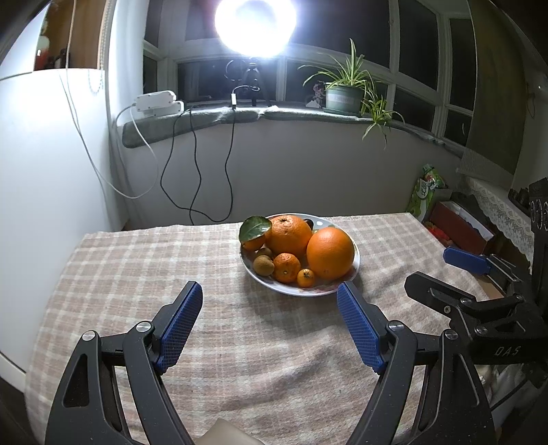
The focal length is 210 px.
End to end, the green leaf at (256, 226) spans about 4.7 centimetres.
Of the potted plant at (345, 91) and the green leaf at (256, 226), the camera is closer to the green leaf.
